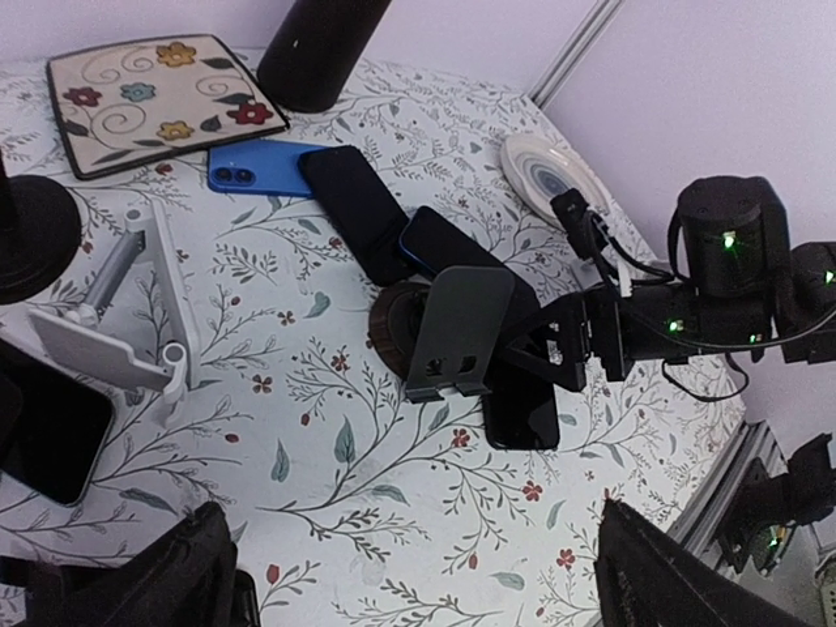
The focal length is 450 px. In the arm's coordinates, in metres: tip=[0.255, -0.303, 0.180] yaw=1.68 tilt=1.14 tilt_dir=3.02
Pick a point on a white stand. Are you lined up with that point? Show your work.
White stand: pixel (71, 338)
Spot straight below the gripper: (280, 561)
Error right in the picture ≈ -0.137 m
Error up in the picture ≈ 0.082 m
Picture right, in the arm's axes = (cos(yaw), sin(yaw)) = (cos(1.68), sin(1.68)) = (-0.109, 0.994)
Picture up, in the arm's axes = (-sin(yaw), cos(yaw)) = (-0.994, -0.109)
Move = error right * picture right + error up * picture up = -0.137 * (-0.109, 0.994) + 0.082 * (-0.994, -0.109) = (-0.067, -0.145) m
Goal = tip + move = (0.255, -0.303) + (-0.067, -0.145) = (0.188, -0.448) m
Distance to move = sqrt((-0.067)^2 + (-0.145)^2) = 0.160 m
Lined up (within 0.02 m)? 0.160 >= 0.02, so no
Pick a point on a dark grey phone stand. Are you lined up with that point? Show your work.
Dark grey phone stand: pixel (468, 299)
Spot straight below the gripper: (280, 561)
Error right in the picture ≈ 0.089 m
Error up in the picture ≈ 0.165 m
Picture right, in the arm's axes = (cos(yaw), sin(yaw)) = (cos(1.68), sin(1.68)) = (-0.109, 0.994)
Picture up, in the arm's axes = (-sin(yaw), cos(yaw)) = (-0.994, -0.109)
Move = error right * picture right + error up * picture up = 0.089 * (-0.109, 0.994) + 0.165 * (-0.994, -0.109) = (-0.174, 0.070) m
Goal = tip + move = (0.255, -0.303) + (-0.174, 0.070) = (0.081, -0.233) m
Distance to move = sqrt((-0.174)^2 + 0.070^2) = 0.188 m
Lined up (within 0.02 m)? 0.188 >= 0.02, so no
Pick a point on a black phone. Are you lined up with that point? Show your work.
Black phone: pixel (346, 186)
Spot straight below the gripper: (280, 561)
Error right in the picture ≈ 0.008 m
Error up in the picture ≈ 0.304 m
Picture right, in the arm's axes = (cos(yaw), sin(yaw)) = (cos(1.68), sin(1.68)) = (-0.109, 0.994)
Picture up, in the arm's axes = (-sin(yaw), cos(yaw)) = (-0.994, -0.109)
Move = error right * picture right + error up * picture up = 0.008 * (-0.109, 0.994) + 0.304 * (-0.994, -0.109) = (-0.303, -0.025) m
Goal = tip + move = (0.255, -0.303) + (-0.303, -0.025) = (-0.048, -0.328) m
Distance to move = sqrt((-0.303)^2 + (-0.025)^2) = 0.304 m
Lined up (within 0.02 m)? 0.304 >= 0.02, so no
